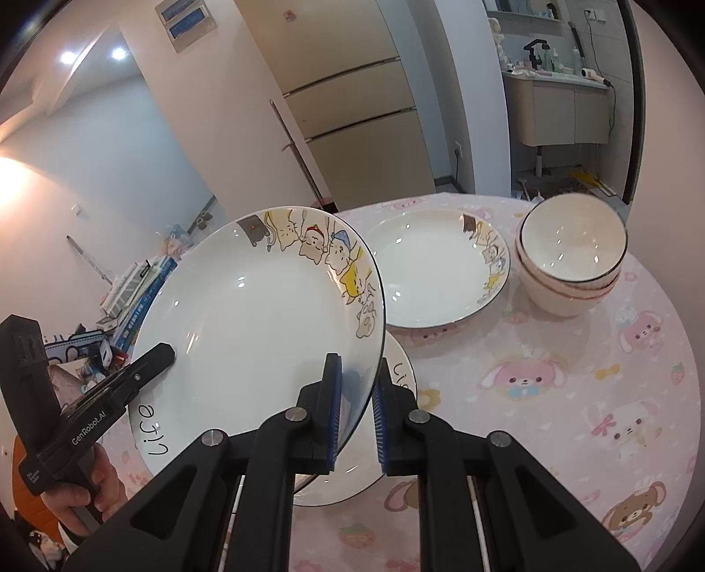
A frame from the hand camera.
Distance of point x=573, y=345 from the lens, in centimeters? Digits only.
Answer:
20.4
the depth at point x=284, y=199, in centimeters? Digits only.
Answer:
179.6
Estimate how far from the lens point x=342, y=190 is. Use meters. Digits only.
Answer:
1.273
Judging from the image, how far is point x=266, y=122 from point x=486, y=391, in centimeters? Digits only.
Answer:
176.0
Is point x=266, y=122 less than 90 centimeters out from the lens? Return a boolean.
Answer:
False
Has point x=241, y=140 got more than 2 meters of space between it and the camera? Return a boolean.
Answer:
False
